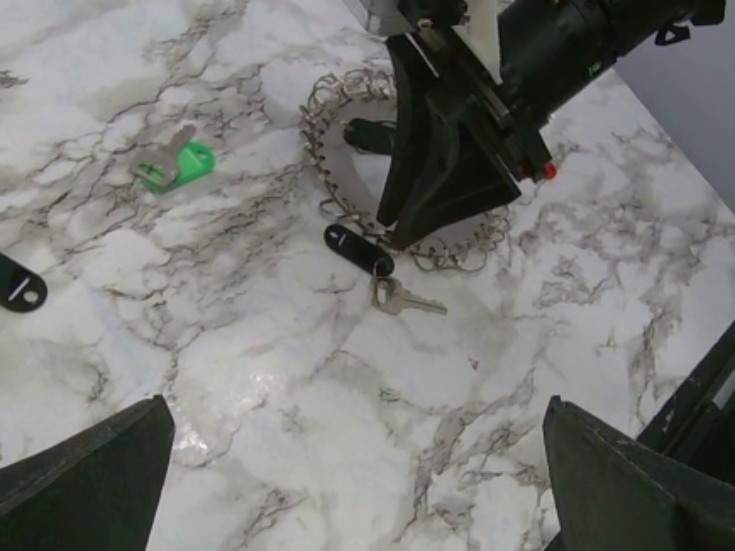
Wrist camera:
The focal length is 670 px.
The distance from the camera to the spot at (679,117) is 28.4 inches.
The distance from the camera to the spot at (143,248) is 13.8 inches.
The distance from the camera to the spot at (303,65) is 19.0 inches.
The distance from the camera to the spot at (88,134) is 14.7 inches.
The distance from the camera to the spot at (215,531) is 11.5 inches.
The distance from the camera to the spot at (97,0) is 16.8 inches.
